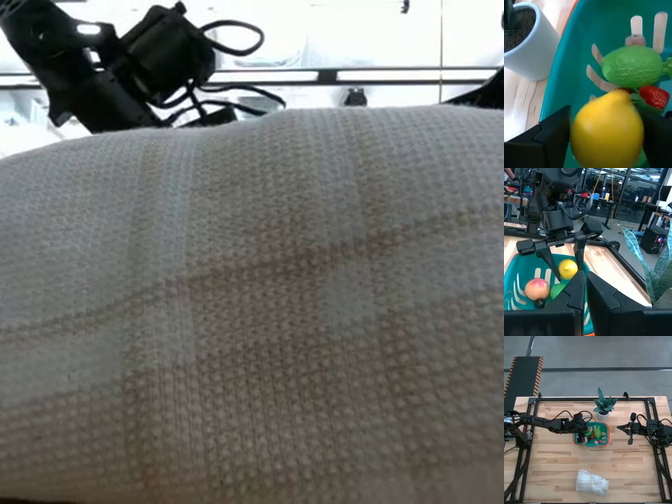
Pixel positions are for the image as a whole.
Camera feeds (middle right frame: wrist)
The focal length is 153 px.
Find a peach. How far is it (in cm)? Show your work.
Pixel: (536, 290)
Endpoints: (537, 277), (537, 300)
Size in pixels = 300 - 277 = 23 px
Physical size ≈ 5.9 cm
Distance from the camera = focal length · physical size / size in pixels = 153 · 5.9 / 23 = 39.2 cm
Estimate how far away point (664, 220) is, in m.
3.564
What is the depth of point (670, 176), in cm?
411.3
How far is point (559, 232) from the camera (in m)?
0.305
